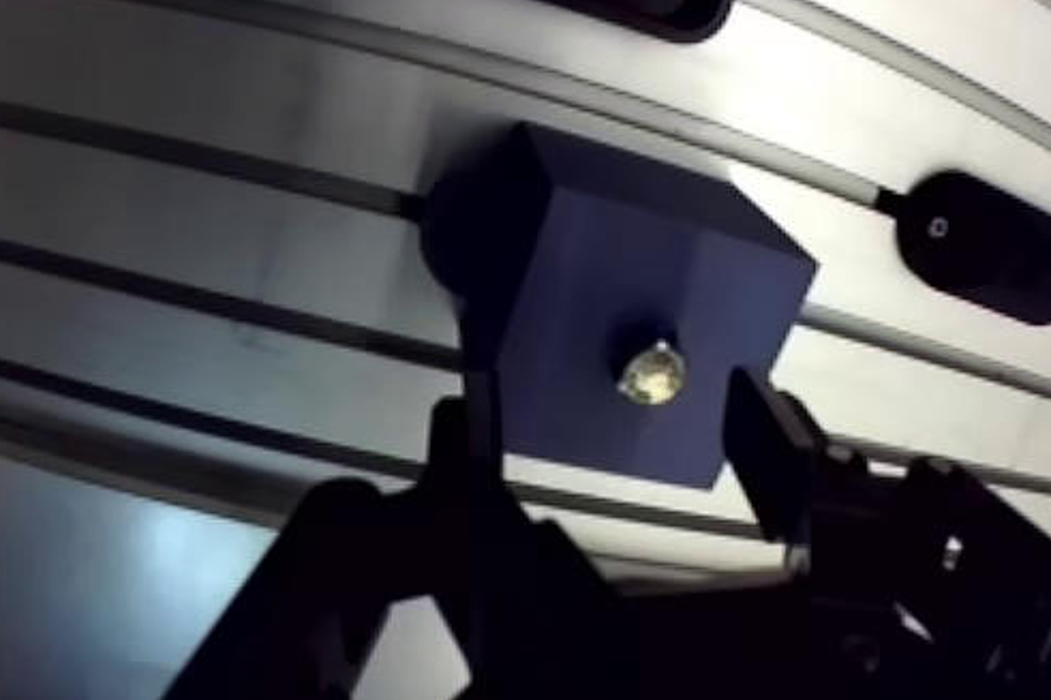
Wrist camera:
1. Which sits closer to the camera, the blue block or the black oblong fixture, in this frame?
the blue block
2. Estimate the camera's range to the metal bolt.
7.9in
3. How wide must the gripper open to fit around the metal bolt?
0.6in
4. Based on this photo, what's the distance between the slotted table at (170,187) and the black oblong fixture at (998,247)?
11.5in
